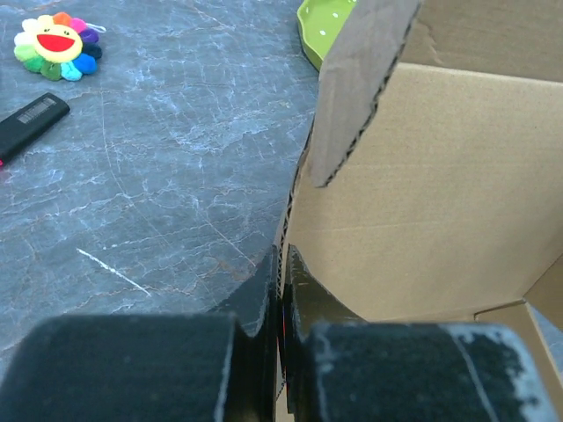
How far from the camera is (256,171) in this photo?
13.57 inches

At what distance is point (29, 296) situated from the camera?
0.805 ft

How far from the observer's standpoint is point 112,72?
34.2 cm

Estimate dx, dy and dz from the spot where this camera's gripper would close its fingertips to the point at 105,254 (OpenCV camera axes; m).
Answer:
(-0.142, 0.015, 0.123)

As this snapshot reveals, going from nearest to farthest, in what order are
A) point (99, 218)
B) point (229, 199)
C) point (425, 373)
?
point (425, 373), point (99, 218), point (229, 199)

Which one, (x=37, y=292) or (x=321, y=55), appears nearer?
(x=37, y=292)

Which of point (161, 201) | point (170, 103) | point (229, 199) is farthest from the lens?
point (170, 103)

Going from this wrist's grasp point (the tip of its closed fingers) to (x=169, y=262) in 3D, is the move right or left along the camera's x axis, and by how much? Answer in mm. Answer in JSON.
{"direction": "left", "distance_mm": 95}

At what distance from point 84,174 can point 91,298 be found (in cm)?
10.7

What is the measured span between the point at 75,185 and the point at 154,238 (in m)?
0.080

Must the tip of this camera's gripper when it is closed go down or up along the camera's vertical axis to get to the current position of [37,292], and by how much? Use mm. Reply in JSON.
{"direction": "down", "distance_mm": 40}

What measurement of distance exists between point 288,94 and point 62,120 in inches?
9.07

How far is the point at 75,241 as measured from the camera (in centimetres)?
26.9

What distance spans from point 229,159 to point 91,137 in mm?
124

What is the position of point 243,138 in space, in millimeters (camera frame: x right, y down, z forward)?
(-45, -76, 357)

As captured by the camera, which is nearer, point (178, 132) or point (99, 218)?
point (99, 218)

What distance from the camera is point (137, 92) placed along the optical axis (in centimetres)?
34.1

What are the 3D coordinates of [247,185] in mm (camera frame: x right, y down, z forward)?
(-38, -25, 336)

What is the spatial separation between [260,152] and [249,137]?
20mm

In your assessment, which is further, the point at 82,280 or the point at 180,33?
the point at 180,33

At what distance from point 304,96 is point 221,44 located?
11.5 centimetres

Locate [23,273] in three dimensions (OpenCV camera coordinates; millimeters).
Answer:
(-193, 45, 250)

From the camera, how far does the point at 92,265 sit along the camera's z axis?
0.873ft

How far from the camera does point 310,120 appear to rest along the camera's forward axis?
0.395 meters

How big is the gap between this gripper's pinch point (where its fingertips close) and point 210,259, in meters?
0.161

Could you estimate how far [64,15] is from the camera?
1.078 feet

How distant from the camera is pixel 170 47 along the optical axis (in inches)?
14.82
